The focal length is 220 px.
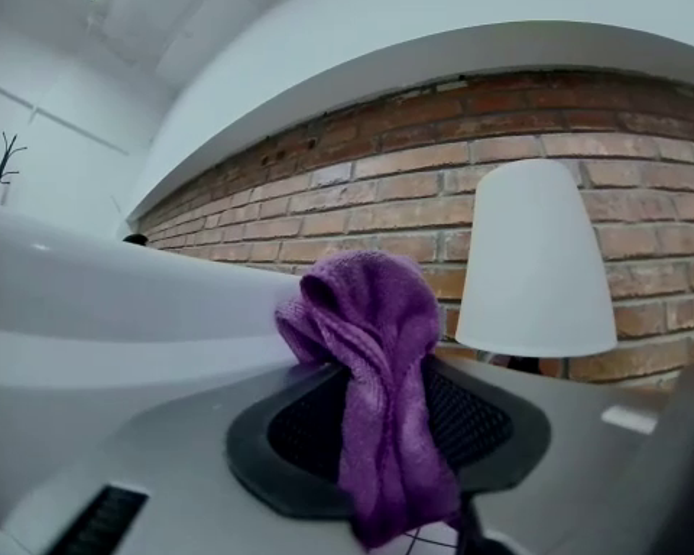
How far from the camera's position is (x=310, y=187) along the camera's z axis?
1.624 feet

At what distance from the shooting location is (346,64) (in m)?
0.310

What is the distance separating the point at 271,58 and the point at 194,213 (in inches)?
27.66

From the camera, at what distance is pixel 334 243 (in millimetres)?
434

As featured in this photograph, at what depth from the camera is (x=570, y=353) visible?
0.103 metres

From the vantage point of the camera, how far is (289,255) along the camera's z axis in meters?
0.497

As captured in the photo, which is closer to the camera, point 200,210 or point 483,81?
point 483,81

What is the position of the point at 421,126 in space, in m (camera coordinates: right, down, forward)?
(0.143, -0.303, 0.357)

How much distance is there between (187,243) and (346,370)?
3.446 feet

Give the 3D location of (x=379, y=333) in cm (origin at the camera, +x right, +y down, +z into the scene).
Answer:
(1.5, 2.7, 10.5)

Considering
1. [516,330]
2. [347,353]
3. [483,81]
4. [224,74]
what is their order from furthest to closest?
1. [224,74]
2. [483,81]
3. [516,330]
4. [347,353]

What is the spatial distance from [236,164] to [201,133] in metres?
0.196

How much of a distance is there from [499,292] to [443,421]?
0.114 meters

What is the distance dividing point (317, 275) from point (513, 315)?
5.80 inches

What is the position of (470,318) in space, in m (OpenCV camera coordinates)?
(0.109, 0.040, 0.177)

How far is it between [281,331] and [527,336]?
163 mm

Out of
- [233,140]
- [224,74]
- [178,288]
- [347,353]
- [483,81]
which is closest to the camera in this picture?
[178,288]

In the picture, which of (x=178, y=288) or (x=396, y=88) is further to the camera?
(x=396, y=88)

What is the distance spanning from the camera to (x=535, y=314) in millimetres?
126

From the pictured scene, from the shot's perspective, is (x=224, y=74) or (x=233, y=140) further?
(x=224, y=74)

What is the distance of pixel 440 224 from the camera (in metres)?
0.326

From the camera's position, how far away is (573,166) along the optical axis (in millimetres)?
208

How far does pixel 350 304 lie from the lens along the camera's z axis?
10.4 centimetres
